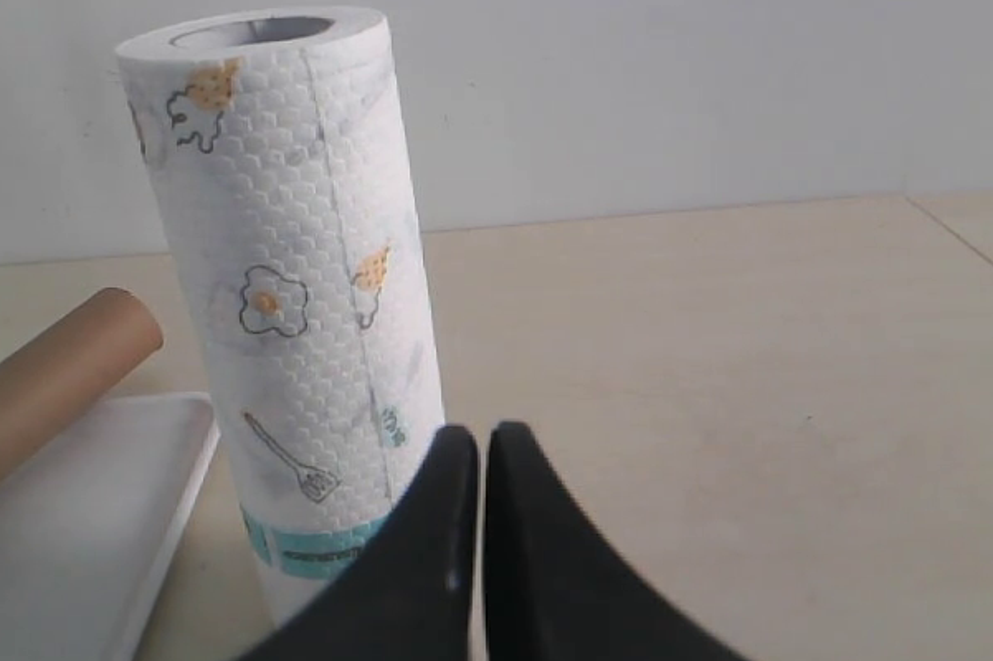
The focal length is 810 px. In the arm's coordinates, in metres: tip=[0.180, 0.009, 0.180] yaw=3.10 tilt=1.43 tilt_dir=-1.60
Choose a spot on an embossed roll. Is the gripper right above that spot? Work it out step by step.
Embossed roll: at (268, 118)
Spot straight below the gripper: below the picture
Error right in the picture: about -0.056 m
Error up in the picture: about 0.125 m
Picture right, in the arm's axes = (cos(yaw), sin(yaw)) = (cos(3.10), sin(3.10)) = (-0.999, 0.042)
Picture up, in the arm's axes = (-sin(yaw), cos(yaw)) = (-0.042, -0.999)
Move = error right * picture right + error up * picture up = -0.056 * (-0.999, 0.042) + 0.125 * (-0.042, -0.999) = (0.051, -0.127) m
Target = tip + move = (0.180, 0.009) + (0.051, -0.127) = (0.231, -0.118) m
Distance to move = sqrt(0.051^2 + (-0.127)^2) = 0.137 m
Lined up (within 0.02 m)? 0.137 >= 0.02, so no
